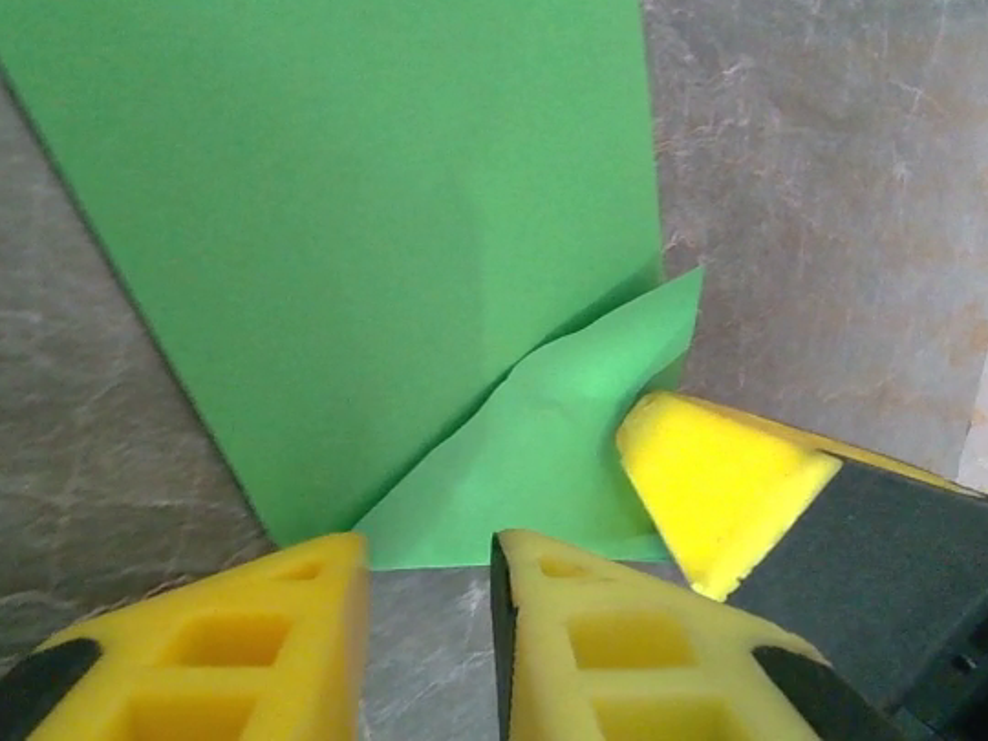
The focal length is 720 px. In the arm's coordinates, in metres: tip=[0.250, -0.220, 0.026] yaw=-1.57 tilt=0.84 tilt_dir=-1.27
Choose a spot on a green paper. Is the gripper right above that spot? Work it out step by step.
Green paper: at (335, 99)
Where the gripper would land: (349, 525)
Offset right in the picture ≈ 0.000 m
Offset up in the picture ≈ 0.060 m
Picture right, in the arm's axes = (cos(yaw), sin(yaw)) = (cos(-1.57), sin(-1.57)) = (0.001, -1.000)
Picture up, in the arm's axes = (-sin(yaw), cos(yaw)) = (1.000, 0.001)
Move = offset right · picture right + offset up · picture up = 0.000 · (0.001, -1.000) + 0.060 · (1.000, 0.001) = (0.060, 0.000) m
Target = tip + move = (0.250, -0.220) + (0.060, 0.000) = (0.310, -0.220) m
Distance to move = √(0.060² + 0.000²) = 0.060 m
Lined up (within 0.02 m)? 0.060 ≥ 0.02, so no
